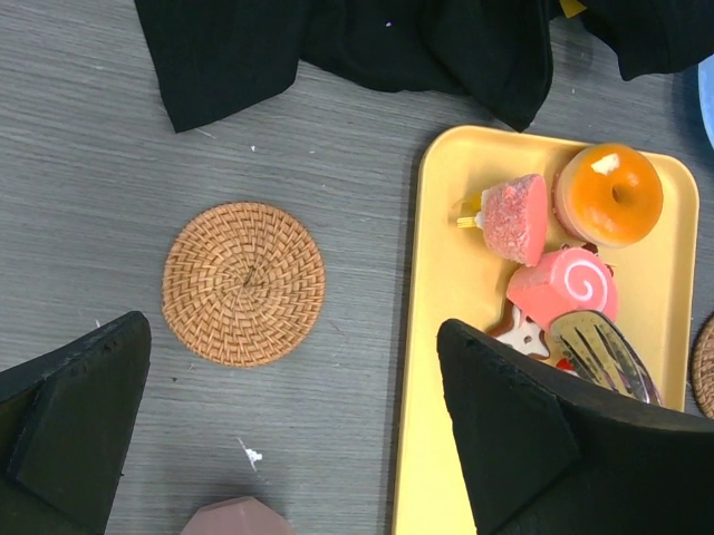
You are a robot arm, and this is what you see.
Sliding the camera sideways to get the orange donut out of the shot quickest, which way should it move, right or left?
Answer:
Left
To drag the orange donut toward the middle of the image, which side of it do you hold, left or right?
Answer:
Left
Which way, left or right, should you tell someone standing behind the camera and facing the same way to turn so the pink swirl roll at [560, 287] is straight ahead?
Answer:
Right
Moving your eyes downward from the top of the picture, which do you hit first: the pink swirl roll or the orange donut?
Answer:
The orange donut
If I rotate the picture 90 degrees clockwise, is the gripper below or above the pink swirl roll?
Answer:
Above
